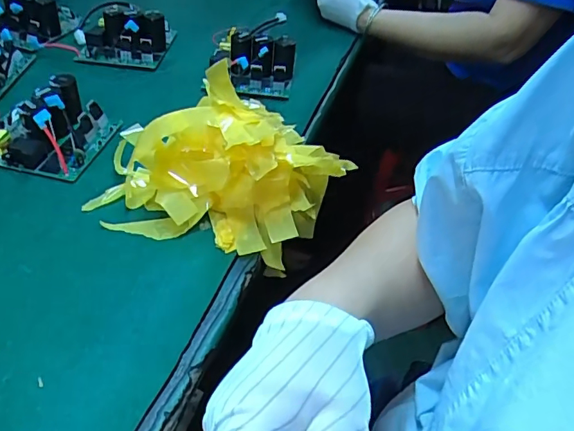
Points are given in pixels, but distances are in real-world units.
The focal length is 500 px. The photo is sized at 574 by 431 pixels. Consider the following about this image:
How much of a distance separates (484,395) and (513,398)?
3.6cm

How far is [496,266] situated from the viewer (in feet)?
0.997

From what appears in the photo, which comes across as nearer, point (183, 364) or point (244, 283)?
point (183, 364)

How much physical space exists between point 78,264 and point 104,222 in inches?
2.14

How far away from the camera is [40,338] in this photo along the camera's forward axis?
0.383m

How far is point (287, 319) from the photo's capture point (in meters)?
0.279

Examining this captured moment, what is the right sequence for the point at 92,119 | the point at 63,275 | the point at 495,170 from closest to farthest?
the point at 495,170 < the point at 63,275 < the point at 92,119

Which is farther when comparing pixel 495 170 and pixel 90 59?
pixel 90 59

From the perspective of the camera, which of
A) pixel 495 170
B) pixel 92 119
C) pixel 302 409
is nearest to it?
pixel 302 409

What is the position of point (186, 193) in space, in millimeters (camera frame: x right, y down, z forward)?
(-98, -22, 482)

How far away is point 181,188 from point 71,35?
1.387 ft

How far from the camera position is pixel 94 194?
50.7 centimetres

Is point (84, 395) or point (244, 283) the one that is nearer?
point (84, 395)

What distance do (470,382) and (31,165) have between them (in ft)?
1.536

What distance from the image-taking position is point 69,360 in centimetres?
37.3

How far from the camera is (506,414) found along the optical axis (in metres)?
0.238

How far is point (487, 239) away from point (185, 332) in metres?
0.240

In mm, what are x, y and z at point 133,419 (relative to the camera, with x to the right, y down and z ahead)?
(-108, 143, 344)

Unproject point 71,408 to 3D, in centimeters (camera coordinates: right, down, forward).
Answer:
(-15.3, 13.7, 34.6)

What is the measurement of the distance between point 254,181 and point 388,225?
12.7 centimetres

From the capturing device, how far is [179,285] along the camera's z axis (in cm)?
43.5

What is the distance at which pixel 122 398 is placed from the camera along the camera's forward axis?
355 millimetres

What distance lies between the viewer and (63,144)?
1.822 ft
